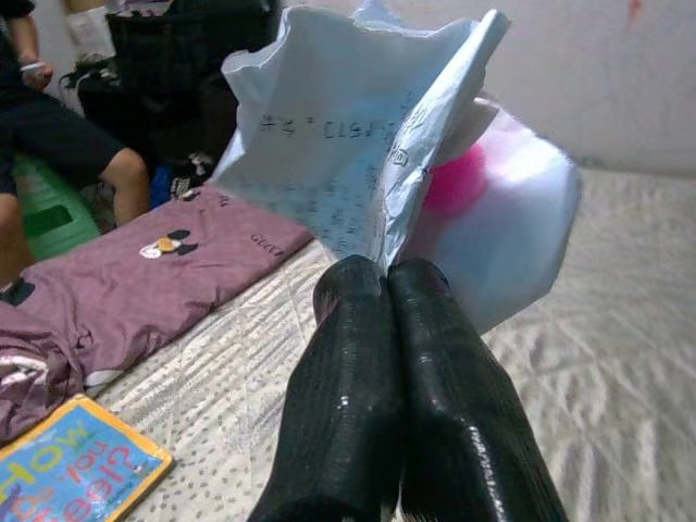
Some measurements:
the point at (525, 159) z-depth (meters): 0.12
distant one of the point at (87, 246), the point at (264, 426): point at (87, 246)
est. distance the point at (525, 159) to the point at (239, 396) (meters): 0.56
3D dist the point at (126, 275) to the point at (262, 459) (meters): 0.51
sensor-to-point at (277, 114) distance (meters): 0.12
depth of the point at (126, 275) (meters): 0.86
